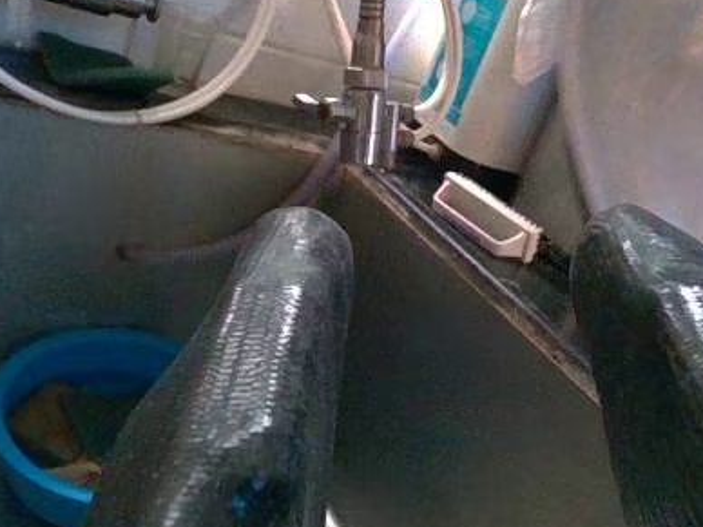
Would you say pixel (20, 437) is behind pixel (381, 76), depth-wise, from the camera's view? Yes.
How far into the scene is pixel (107, 40), counting from the camera? Tell me briefly. About 47.9 cm.
Give me the depth of pixel (533, 84). Tell me briefly. It's about 49.6 cm away.
